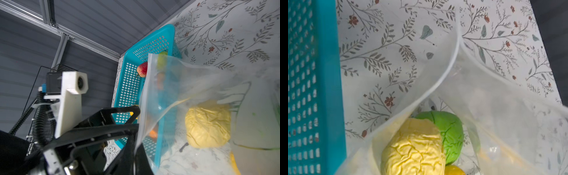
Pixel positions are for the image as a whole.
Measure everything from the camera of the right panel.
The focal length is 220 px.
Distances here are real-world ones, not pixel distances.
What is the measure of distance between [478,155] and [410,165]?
20.2 cm

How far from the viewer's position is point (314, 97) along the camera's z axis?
0.17 metres

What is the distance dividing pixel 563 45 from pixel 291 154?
0.67 m

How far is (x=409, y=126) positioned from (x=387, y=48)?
0.14m

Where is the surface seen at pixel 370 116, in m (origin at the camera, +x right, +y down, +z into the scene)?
(-0.073, 0.034, 0.280)

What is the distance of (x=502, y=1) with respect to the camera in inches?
20.21

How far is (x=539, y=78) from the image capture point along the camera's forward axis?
1.712ft

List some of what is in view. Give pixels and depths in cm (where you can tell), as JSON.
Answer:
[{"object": "pale yellow wrinkled toy pear", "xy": [412, 167], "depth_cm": 18.6}, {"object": "teal perforated plastic basket", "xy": [304, 90], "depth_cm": 19.4}, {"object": "clear crinkly plastic zip-top bag", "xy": [524, 130]}, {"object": "green toy fruit", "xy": [448, 133], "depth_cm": 25.6}]

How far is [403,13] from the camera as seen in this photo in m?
0.35

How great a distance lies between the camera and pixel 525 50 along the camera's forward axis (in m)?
0.52

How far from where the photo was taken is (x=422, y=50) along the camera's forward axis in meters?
0.35

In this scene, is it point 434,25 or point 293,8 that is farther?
point 434,25

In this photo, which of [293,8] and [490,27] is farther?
[490,27]

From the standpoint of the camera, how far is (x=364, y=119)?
0.28 m

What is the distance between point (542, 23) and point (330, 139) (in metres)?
0.68

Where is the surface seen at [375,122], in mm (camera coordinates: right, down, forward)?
(-66, 41, 282)

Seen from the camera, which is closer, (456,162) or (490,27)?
(456,162)

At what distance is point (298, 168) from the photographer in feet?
0.64
